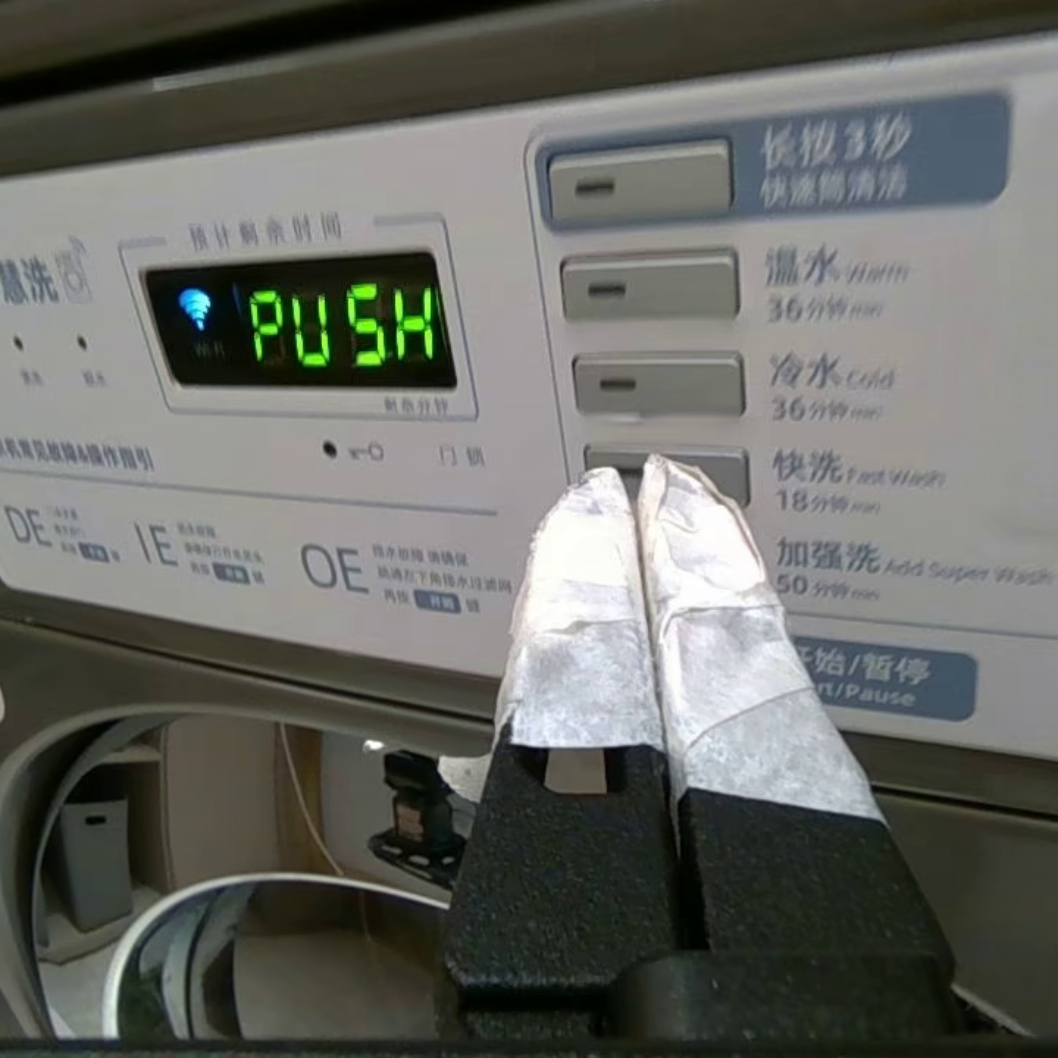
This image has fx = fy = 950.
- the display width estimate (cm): 2.6
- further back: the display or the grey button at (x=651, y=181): display
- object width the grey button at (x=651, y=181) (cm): 1.0
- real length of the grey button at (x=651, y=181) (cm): 3.0
